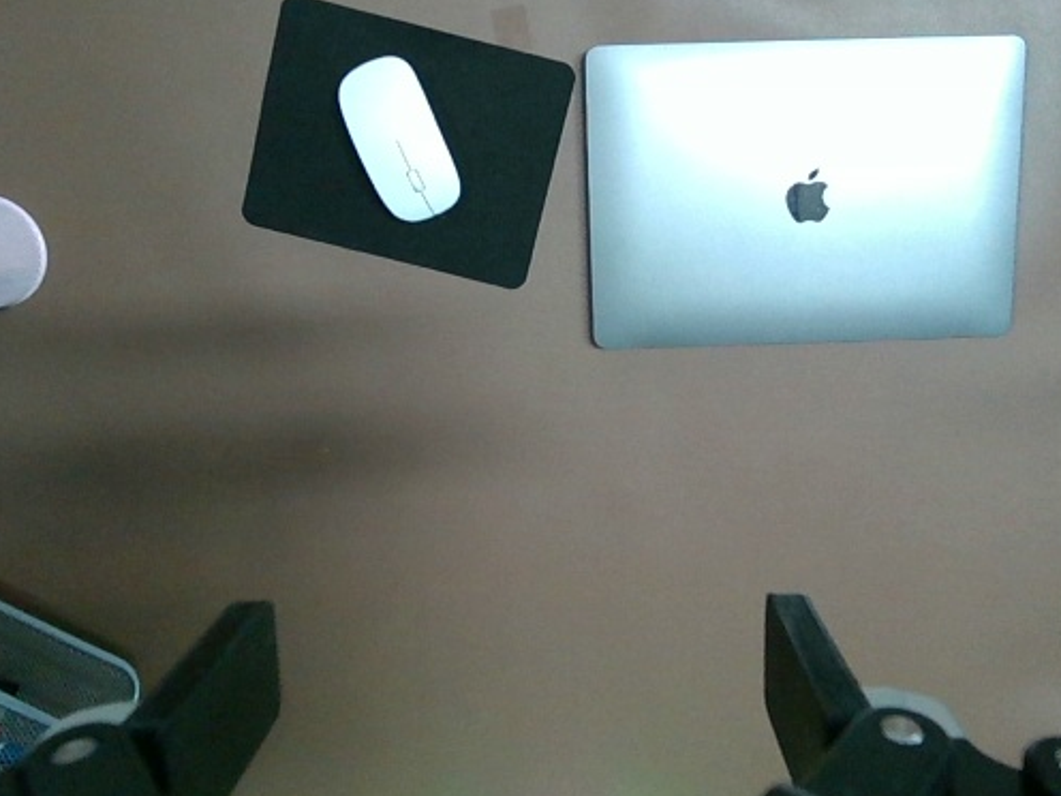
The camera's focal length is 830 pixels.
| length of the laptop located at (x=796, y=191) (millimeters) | 303 |
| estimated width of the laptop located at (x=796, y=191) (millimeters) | 210 |
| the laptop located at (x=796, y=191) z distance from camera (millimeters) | 579 |
